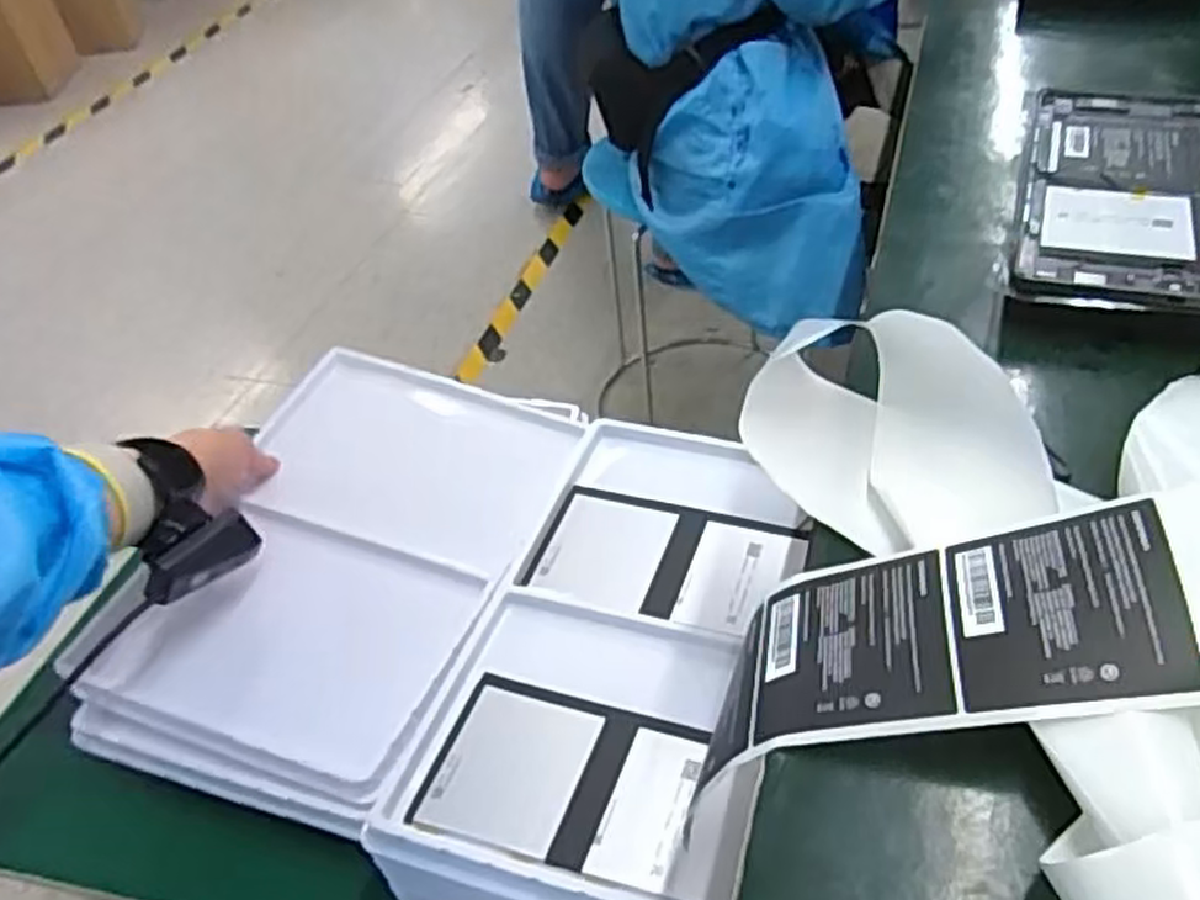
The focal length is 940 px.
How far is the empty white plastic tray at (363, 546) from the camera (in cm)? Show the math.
Opposite edges: (447, 381), (216, 756)
Physical size: about 30.9 cm
Size in the image = sqrt((447 - 216)^2 + (756 - 381)^2) = 440 px
Depth = focal length * physical size / size in the image = 940 * 30.9 / 440 = 66.0 cm
